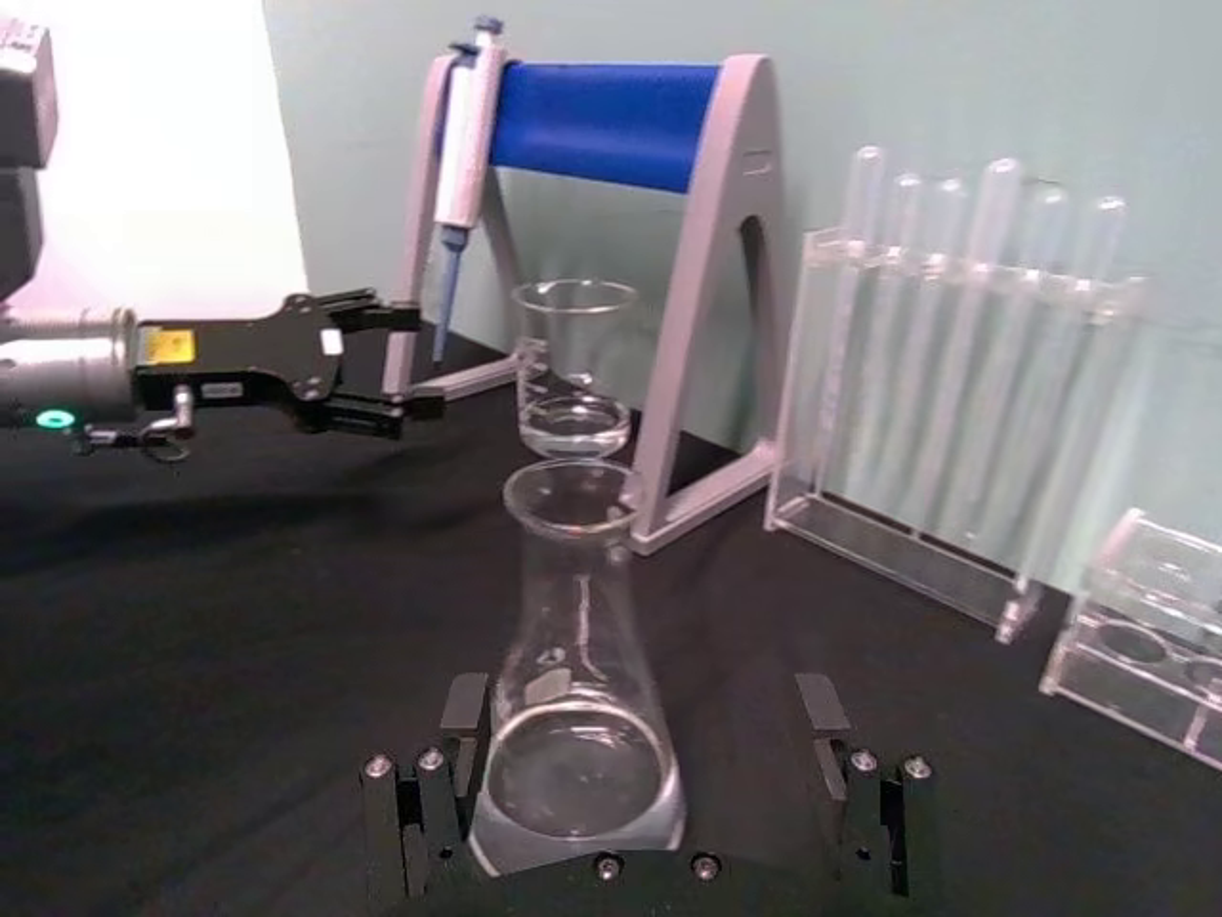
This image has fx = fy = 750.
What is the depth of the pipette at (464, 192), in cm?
52.2
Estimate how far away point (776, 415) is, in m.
0.528
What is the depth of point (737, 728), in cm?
33.8
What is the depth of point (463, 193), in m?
0.523
